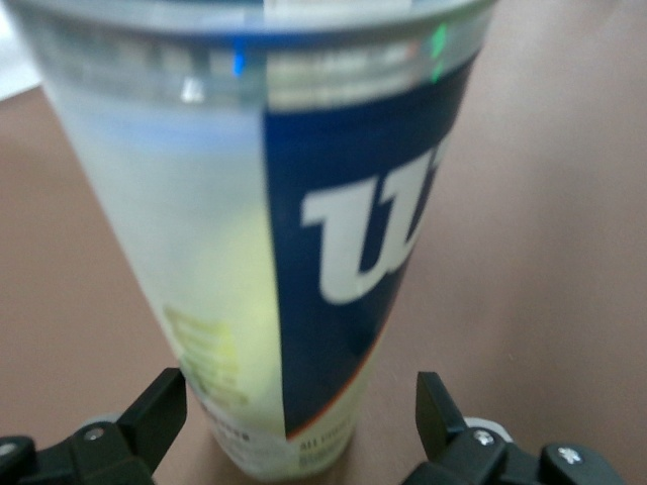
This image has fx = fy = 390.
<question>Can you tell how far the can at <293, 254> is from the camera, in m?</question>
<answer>0.087 meters</answer>
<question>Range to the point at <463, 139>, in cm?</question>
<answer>40.8 centimeters</answer>
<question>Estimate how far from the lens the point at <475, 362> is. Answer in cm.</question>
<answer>23.9 centimeters</answer>
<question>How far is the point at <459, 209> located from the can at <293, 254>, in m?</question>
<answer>0.277 meters</answer>
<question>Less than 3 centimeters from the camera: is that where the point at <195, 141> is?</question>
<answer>no</answer>
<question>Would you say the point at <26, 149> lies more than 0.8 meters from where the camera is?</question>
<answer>no</answer>
